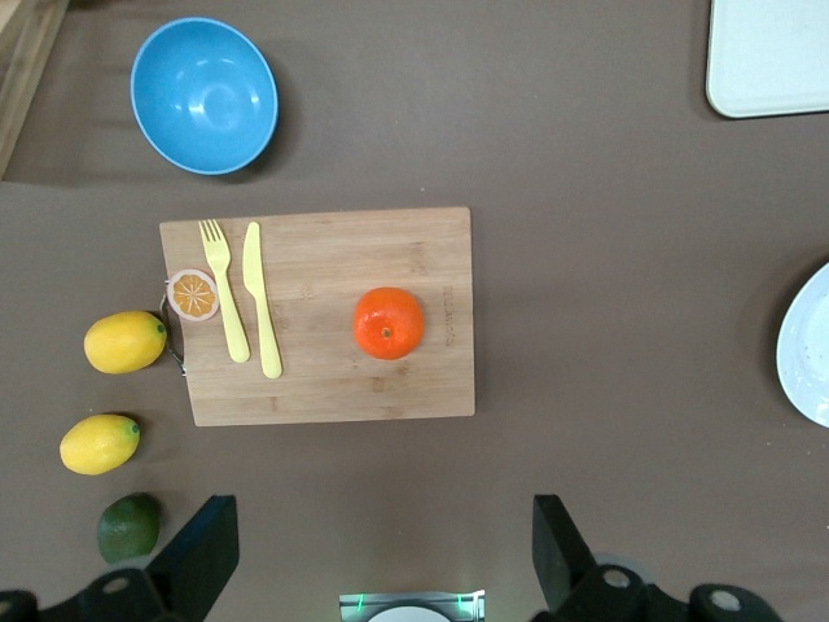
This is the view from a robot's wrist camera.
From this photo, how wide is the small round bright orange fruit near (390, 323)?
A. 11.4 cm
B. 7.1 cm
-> B
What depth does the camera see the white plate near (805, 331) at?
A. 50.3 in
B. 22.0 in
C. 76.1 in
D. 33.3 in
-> B
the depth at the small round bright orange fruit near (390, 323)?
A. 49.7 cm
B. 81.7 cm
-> A
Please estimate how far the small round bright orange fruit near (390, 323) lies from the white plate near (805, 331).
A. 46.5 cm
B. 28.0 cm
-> A
